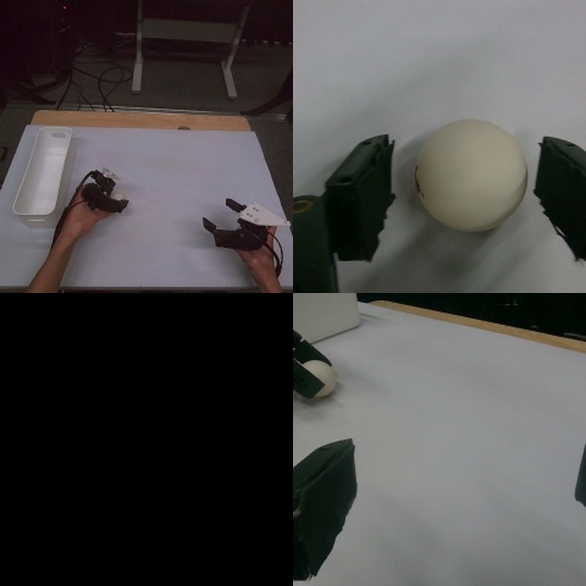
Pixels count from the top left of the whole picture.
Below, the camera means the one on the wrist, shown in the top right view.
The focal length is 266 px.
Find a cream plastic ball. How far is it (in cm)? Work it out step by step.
Pixel: (470, 175)
Edge pixels: (471, 120), (471, 231)
Size in the image = 231 − 120 = 111 px
Real size ≈ 3.8 cm
Depth = focal length × real size ÷ size in the image = 266 × 3.8 ÷ 111 = 9.1 cm
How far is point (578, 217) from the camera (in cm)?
7.4
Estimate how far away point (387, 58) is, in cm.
13.3
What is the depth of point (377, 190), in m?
0.080
